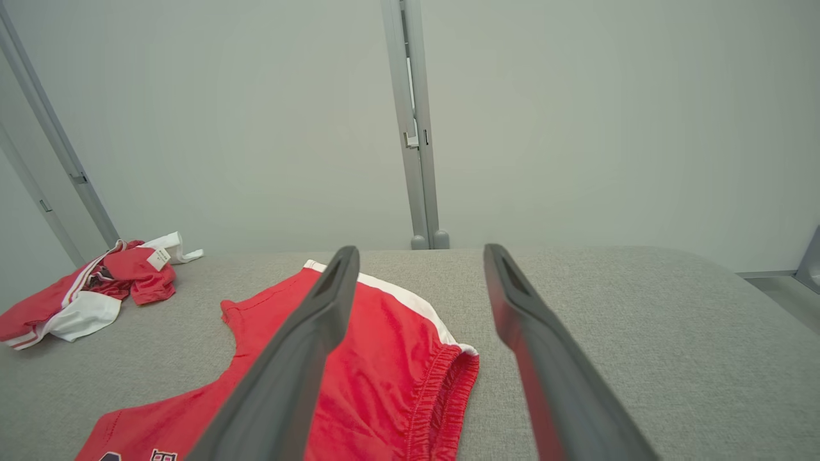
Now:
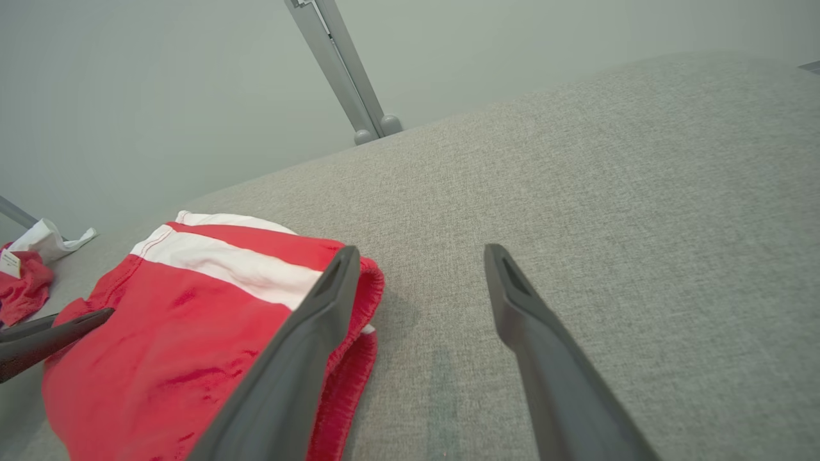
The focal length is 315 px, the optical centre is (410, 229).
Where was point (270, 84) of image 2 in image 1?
[364, 185]
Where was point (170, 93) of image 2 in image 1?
[288, 170]
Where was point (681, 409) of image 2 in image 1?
[647, 423]
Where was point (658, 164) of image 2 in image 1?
[642, 309]
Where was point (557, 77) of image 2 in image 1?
[574, 237]
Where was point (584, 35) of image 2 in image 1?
[598, 214]
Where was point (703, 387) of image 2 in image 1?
[658, 415]
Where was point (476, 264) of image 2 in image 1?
hidden
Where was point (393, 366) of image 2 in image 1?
[490, 381]
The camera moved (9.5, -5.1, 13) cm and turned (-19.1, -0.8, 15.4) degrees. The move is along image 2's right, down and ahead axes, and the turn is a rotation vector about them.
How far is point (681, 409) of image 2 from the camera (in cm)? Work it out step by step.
Match in image 1: (647, 423)
Lens distortion: too large to triangulate
Estimated depth ≈ 10.4 cm
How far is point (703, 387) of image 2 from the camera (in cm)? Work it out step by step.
Match in image 1: (658, 415)
Lens distortion: too large to triangulate
Estimated depth ≈ 10.6 cm
